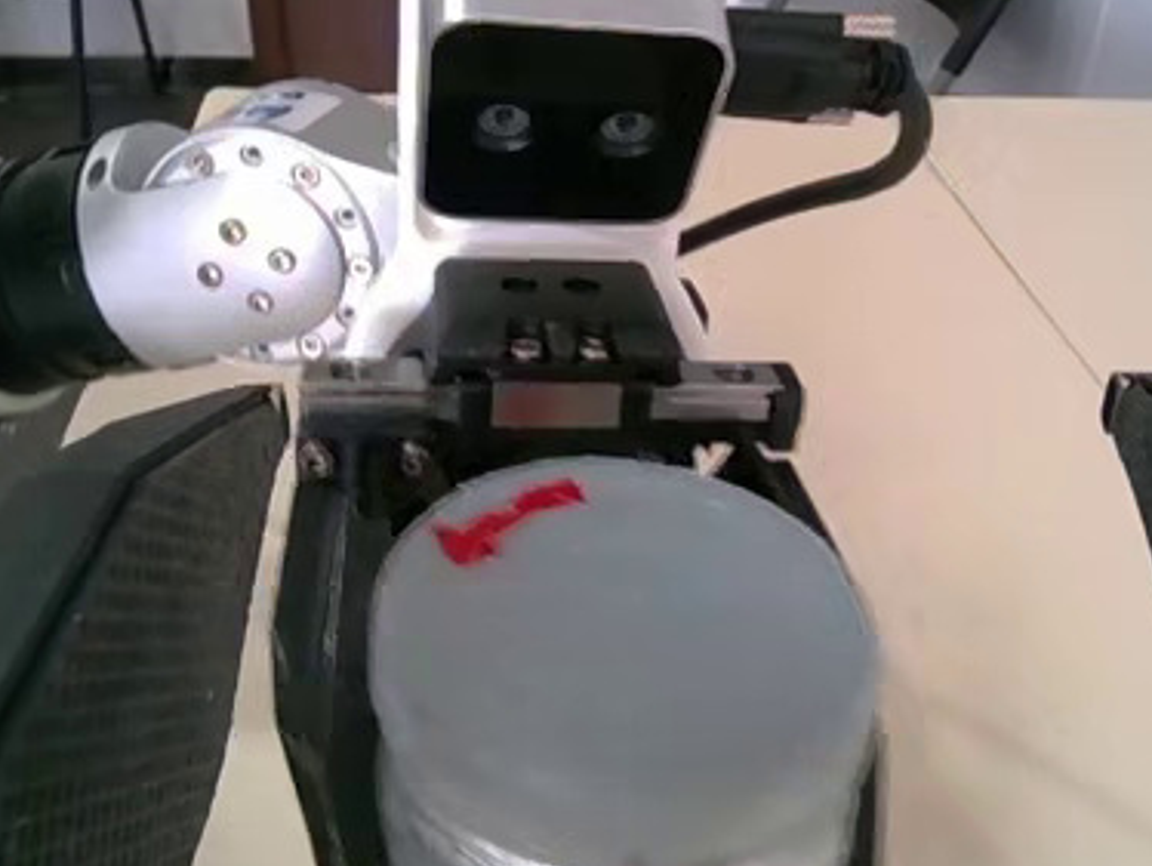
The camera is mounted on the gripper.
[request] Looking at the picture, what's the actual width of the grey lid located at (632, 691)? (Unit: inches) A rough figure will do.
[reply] roughly 2 in
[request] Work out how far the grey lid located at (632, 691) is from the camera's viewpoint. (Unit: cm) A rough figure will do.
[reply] The grey lid located at (632, 691) sits about 10 cm away.
